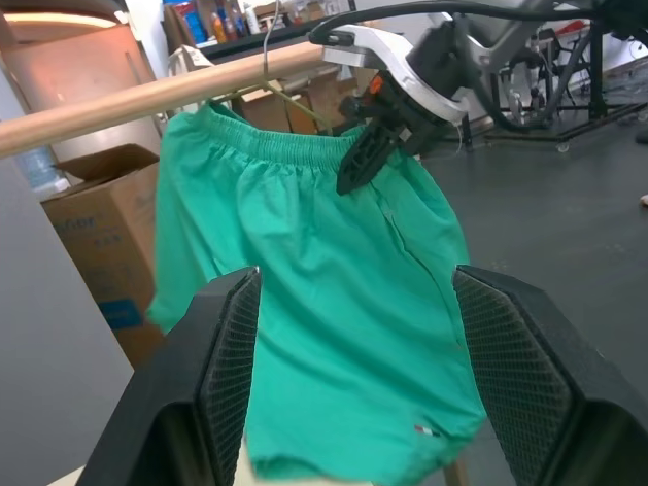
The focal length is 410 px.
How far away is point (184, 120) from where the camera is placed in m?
0.377

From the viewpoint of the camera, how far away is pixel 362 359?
1.176 feet

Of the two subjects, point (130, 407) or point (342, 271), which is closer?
point (130, 407)

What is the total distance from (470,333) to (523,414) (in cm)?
2.8

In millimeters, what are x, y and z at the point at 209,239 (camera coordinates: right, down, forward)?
(-103, -3, 367)

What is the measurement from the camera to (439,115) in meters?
0.287

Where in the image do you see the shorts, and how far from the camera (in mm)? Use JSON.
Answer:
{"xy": [325, 303], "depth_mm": 364}

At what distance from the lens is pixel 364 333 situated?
36.1cm

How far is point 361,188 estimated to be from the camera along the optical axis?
35.9cm

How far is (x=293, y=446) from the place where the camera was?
12.26 inches

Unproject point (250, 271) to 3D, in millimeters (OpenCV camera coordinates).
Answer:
(-18, 7, 100)

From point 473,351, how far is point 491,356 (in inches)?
0.46

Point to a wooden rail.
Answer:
[129,104]

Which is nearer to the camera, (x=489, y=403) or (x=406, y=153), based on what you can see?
(x=489, y=403)

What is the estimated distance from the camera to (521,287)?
0.271 feet

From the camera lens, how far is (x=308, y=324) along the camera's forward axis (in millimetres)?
362

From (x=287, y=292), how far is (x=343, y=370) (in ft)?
0.274

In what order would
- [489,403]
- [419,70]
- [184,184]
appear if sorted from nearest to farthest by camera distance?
[489,403] → [419,70] → [184,184]
